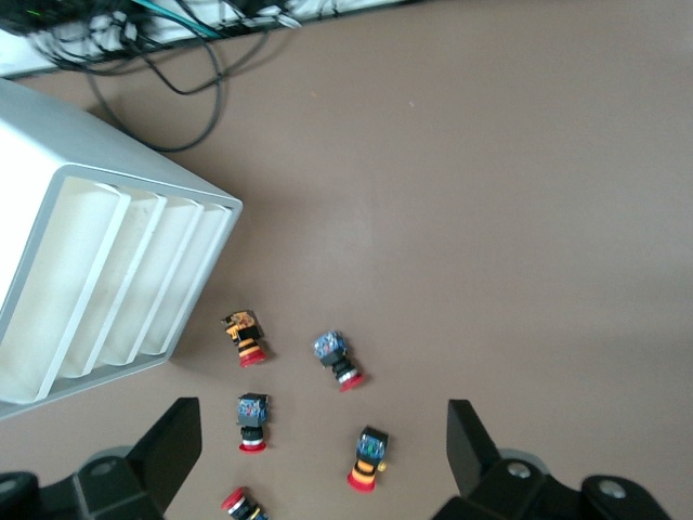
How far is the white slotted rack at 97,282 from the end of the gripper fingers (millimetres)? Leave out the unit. 390
